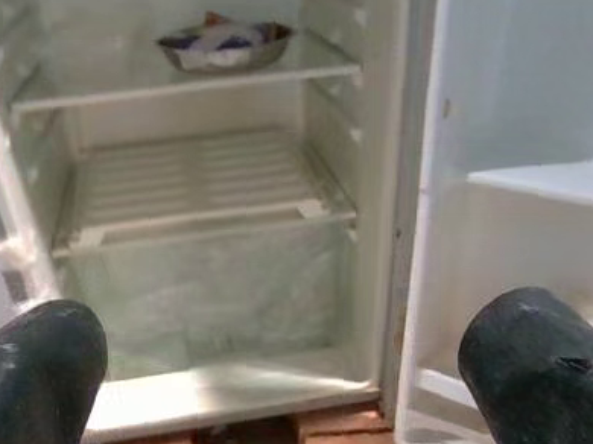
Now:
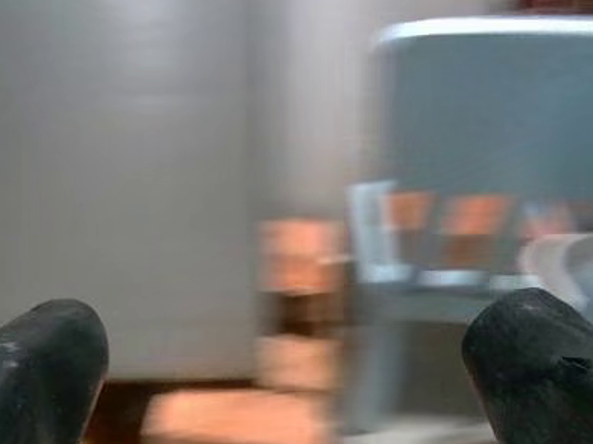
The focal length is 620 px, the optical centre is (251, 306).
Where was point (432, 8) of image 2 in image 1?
hidden
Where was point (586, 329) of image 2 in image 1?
on the gripper
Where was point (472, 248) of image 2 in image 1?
hidden
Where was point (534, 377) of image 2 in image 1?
on the gripper
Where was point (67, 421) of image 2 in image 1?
on the gripper
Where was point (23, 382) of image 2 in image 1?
on the gripper
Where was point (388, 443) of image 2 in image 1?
out of view
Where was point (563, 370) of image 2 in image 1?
on the gripper
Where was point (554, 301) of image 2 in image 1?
on the gripper
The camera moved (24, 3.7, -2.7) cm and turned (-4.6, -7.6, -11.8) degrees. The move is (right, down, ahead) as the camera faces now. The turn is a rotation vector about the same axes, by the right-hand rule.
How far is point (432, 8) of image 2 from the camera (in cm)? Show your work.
In image 1: hidden, so can't triangulate
Depth ≈ 89.1 cm
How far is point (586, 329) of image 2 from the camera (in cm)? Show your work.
In image 1: it moves with the camera, so can't triangulate
Depth ≈ 8.2 cm
